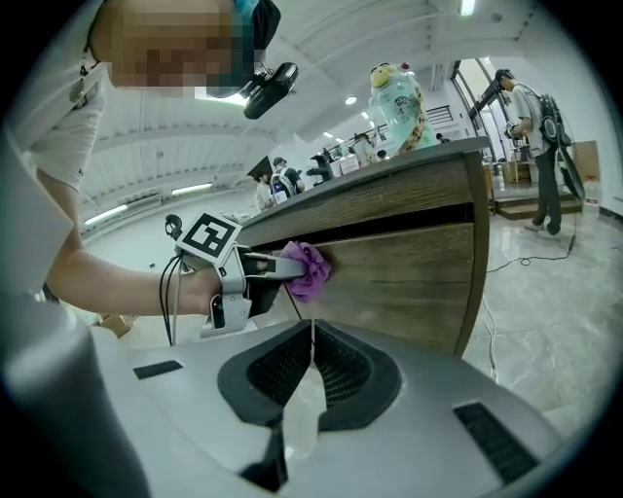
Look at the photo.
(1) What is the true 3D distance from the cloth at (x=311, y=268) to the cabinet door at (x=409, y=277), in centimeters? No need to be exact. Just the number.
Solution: 15
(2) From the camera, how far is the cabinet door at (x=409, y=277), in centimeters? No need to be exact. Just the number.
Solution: 18
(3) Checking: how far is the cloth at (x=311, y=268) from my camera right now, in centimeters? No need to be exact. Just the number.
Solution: 25
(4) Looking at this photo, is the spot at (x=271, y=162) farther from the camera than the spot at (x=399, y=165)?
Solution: yes
